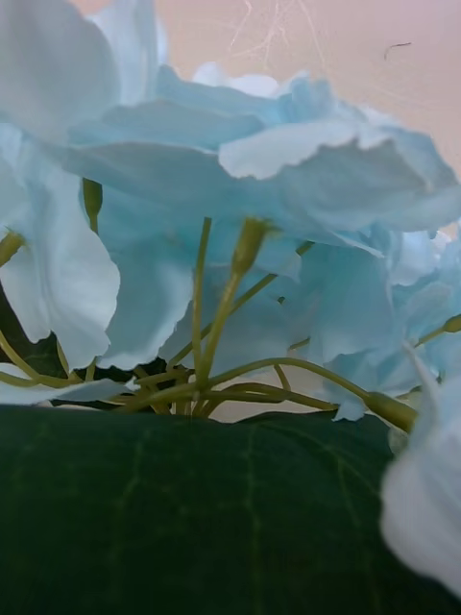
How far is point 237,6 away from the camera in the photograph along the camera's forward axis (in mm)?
124

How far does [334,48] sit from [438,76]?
0.103ft

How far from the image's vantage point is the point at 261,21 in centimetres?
12.1

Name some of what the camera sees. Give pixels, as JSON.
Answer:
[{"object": "broad leaf", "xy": [192, 509]}]

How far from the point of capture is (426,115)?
10.8 cm

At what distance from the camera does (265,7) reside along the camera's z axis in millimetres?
121

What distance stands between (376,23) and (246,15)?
0.042 metres

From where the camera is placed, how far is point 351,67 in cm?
11.3

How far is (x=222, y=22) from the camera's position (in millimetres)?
126

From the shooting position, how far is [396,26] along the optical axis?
108 mm

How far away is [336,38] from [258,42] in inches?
0.98

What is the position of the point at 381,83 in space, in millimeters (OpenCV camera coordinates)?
(46, -67, 111)

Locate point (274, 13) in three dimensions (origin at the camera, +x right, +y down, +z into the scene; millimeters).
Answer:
(16, -95, 120)

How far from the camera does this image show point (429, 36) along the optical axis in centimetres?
10.5
